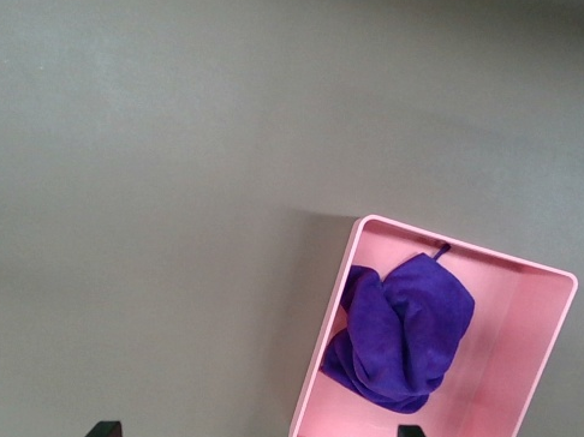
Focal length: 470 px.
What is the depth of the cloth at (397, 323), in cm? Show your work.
Physical span ≈ 19.2 cm
Endpoints: (364, 396), (429, 255)
Span in the image = √((429 − 364)² + (396 − 255)²) = 155 px
Distance from the camera = focal length × physical span ÷ span in the image = 470 × 19.2 ÷ 155 = 58.2 cm
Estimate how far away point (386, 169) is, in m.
0.561
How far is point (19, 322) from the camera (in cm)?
59.1
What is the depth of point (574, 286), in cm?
48.5
